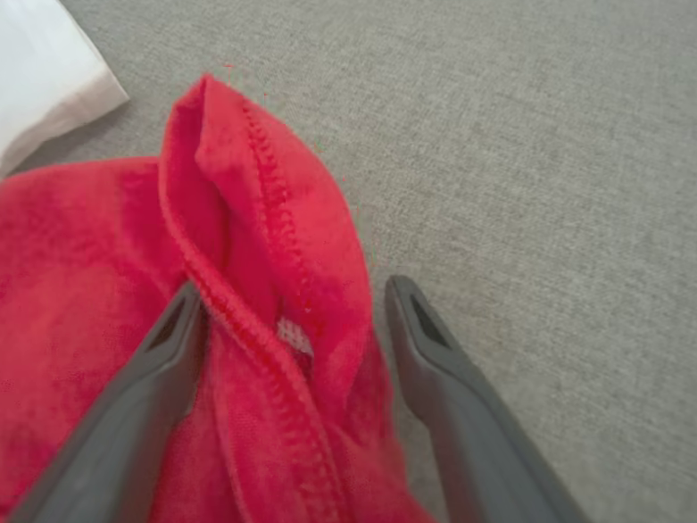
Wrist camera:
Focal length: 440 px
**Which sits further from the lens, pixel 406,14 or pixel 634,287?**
Pixel 406,14

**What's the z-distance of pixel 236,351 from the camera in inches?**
3.6 inches

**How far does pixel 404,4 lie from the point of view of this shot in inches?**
6.4 inches

